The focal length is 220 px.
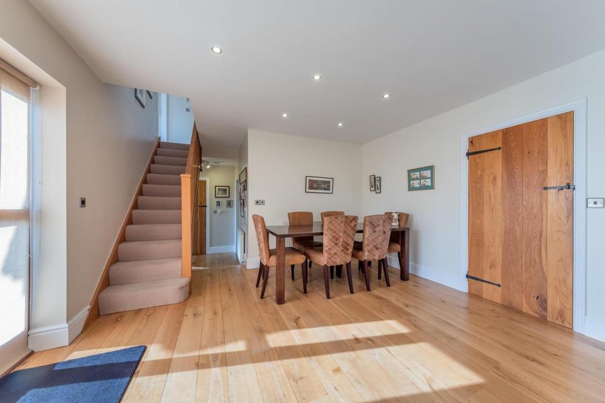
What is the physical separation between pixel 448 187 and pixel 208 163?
5.51 metres

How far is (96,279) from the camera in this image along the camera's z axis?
2.26 m

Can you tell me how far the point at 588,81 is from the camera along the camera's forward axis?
1957 mm

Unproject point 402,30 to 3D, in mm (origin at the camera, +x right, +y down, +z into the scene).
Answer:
(744, -1271, 1638)

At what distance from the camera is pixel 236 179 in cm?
615

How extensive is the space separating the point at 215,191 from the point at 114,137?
3.42 metres

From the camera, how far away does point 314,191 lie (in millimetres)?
4469

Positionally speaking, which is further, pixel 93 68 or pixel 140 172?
pixel 140 172

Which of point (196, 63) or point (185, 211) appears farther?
point (185, 211)

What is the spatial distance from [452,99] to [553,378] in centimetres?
277

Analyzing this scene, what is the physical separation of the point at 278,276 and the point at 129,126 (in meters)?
3.03

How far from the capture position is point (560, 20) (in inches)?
61.5

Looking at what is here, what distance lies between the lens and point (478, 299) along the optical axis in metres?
2.67

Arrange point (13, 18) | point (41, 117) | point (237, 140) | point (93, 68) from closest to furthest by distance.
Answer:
point (13, 18)
point (41, 117)
point (93, 68)
point (237, 140)

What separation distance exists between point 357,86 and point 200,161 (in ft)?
12.0

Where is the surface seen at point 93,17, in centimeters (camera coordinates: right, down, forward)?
(-147, -129, 154)

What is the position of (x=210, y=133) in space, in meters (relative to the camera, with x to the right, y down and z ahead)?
(-1.70, -1.26, 4.08)

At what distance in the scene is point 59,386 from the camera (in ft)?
4.48

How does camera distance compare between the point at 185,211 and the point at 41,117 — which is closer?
the point at 41,117

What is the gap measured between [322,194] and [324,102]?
204 centimetres

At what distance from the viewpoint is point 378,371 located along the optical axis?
1513 millimetres

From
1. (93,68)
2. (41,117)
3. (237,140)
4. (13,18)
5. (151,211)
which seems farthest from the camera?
(237,140)

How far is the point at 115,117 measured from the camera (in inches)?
108
